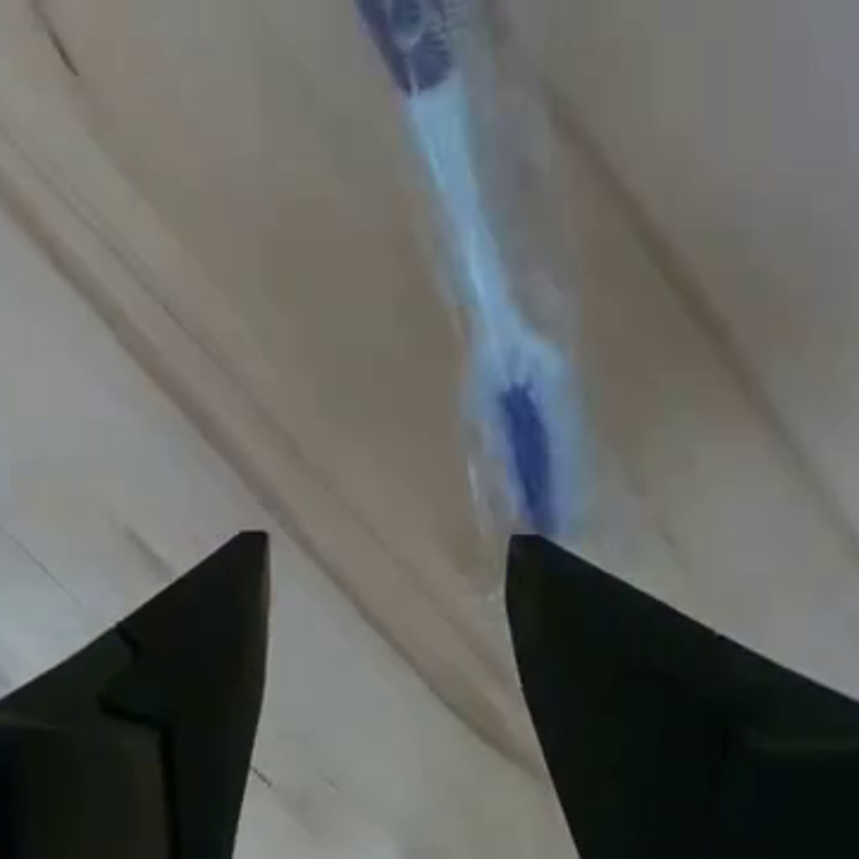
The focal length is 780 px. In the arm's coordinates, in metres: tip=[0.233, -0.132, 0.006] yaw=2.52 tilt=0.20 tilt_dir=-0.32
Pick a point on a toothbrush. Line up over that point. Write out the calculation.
Toothbrush: at (523, 413)
Going straight down, the gripper lands at: (400, 510)
Gap right in the picture ≈ 0.017 m
Gap up in the picture ≈ 0.018 m
Picture right, in the arm's axes = (cos(yaw), sin(yaw)) = (cos(2.52), sin(2.52)) = (-0.813, 0.582)
Picture up, in the arm's axes = (-sin(yaw), cos(yaw)) = (-0.582, -0.813)
Move = gap right × picture right + gap up × picture up = 0.017 × (-0.813, 0.582) + 0.018 × (-0.582, -0.813) = (-0.024, -0.005) m
Target = tip + move = (0.233, -0.132) + (-0.024, -0.005) = (0.209, -0.137) m
Length of the move = √((-0.024)² + (-0.005)²) = 0.025 m
Lined up already (within 0.02 m)? 0.025 ≥ 0.02, so no
